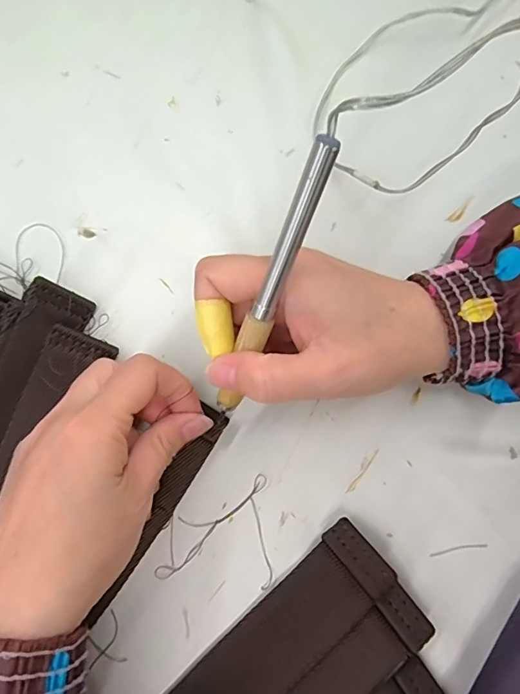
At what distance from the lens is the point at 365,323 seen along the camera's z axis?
7.48 inches

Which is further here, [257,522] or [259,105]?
[259,105]

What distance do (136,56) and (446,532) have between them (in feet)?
1.091

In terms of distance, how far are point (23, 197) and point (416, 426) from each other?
26.1 cm

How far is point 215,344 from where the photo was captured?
20.0cm

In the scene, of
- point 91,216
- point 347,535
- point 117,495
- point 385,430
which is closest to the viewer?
point 117,495

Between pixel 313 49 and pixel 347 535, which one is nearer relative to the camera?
pixel 347 535

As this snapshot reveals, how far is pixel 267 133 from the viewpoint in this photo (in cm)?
28.3

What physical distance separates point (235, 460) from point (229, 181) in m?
0.162

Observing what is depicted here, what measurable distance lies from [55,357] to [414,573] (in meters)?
0.210

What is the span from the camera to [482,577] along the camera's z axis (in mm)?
225

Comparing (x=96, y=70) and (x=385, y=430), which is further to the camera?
(x=96, y=70)

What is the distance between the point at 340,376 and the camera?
19.0 cm

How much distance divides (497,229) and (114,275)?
0.204 metres

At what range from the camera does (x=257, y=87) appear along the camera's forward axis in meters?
0.292

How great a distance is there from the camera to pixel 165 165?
0.921ft

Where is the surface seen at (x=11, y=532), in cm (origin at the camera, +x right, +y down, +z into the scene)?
(-9.4, 7.0, 17.6)

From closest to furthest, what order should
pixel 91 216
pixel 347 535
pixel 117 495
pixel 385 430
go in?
pixel 117 495
pixel 347 535
pixel 385 430
pixel 91 216

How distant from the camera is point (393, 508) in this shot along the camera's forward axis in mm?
237

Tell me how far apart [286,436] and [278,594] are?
0.076 meters

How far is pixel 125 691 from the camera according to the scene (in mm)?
223

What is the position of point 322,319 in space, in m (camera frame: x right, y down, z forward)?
(0.025, -0.011, 0.188)

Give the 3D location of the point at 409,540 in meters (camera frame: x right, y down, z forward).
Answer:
(0.075, 0.096, 0.232)
